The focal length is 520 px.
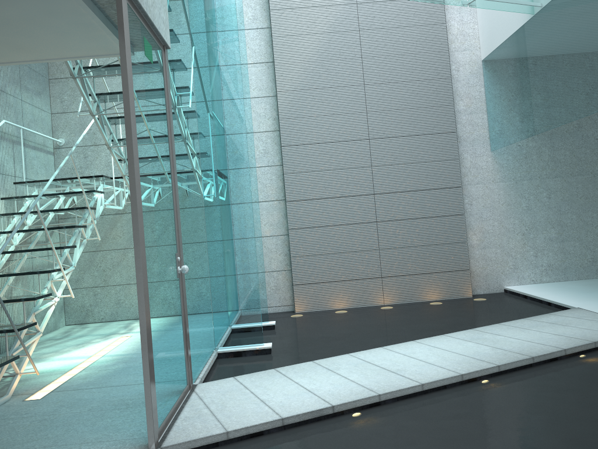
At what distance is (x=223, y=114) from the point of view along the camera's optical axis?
13.4 feet

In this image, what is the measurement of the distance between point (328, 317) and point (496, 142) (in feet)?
8.96

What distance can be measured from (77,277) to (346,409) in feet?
14.1

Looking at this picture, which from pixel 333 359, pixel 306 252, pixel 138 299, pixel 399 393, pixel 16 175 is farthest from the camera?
pixel 306 252

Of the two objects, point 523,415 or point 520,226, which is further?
point 520,226

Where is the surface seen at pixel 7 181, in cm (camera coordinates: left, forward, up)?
(276, 490, 24)

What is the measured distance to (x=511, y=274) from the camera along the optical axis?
5.99 m

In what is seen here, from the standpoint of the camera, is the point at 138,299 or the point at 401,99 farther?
the point at 401,99

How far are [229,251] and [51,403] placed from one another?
159cm

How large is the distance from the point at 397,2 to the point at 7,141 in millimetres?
4373

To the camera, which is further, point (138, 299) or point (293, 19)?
point (293, 19)

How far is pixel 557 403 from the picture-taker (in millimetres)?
2509

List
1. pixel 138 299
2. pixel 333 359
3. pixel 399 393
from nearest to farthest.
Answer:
pixel 138 299 → pixel 399 393 → pixel 333 359

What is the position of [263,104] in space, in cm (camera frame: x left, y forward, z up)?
(41, 600, 118)

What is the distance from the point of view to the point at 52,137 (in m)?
5.93

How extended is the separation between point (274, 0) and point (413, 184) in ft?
8.54

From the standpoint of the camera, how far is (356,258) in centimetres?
577

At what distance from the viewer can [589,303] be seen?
15.0 feet

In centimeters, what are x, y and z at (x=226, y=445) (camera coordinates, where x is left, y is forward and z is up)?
(33, 235, -108)

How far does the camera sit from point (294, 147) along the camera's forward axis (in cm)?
581

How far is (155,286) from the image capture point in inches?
97.6

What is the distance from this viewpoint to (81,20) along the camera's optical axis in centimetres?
256

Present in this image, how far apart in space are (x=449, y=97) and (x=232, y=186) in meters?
3.05
